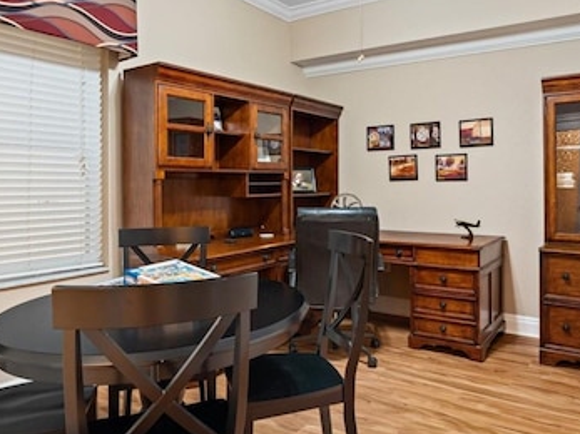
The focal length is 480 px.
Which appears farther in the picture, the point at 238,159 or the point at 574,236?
the point at 238,159

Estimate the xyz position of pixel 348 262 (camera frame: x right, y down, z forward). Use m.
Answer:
(0.40, 0.30, 3.23)

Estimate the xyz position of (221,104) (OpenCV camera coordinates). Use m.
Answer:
(-0.51, -0.87, 3.71)

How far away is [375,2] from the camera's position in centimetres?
403

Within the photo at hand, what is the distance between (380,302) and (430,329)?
0.96 metres

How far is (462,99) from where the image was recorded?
3.93 meters

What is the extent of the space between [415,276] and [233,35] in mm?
2481

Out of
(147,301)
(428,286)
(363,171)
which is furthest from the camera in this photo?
(363,171)

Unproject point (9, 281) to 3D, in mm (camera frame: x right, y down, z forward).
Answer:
(-1531, 342, 2863)

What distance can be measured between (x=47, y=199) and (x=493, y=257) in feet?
10.1

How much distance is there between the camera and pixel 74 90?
122 inches

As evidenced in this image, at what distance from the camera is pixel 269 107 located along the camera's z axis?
12.6ft

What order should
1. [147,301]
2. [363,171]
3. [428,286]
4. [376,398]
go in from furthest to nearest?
[363,171]
[428,286]
[376,398]
[147,301]

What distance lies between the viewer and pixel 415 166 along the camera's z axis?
166 inches

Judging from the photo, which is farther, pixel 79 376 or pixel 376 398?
pixel 376 398

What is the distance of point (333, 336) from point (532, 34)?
289cm

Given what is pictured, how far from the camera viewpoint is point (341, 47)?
4.27 metres

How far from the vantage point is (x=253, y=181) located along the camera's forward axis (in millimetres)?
3944

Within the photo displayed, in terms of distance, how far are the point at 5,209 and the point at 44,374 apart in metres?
1.73

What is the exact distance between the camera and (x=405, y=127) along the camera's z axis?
4.26 meters

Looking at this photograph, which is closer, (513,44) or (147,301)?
(147,301)

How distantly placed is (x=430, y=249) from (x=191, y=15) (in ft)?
8.29

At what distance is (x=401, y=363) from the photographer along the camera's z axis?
132 inches
